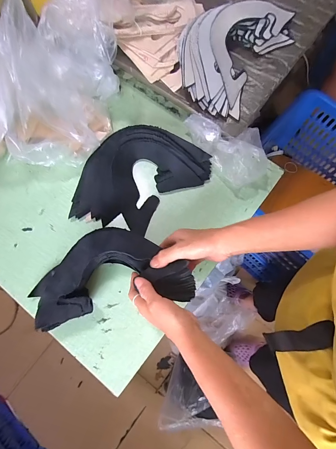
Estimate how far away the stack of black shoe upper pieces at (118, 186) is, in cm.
49.7
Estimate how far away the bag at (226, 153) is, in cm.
49.9
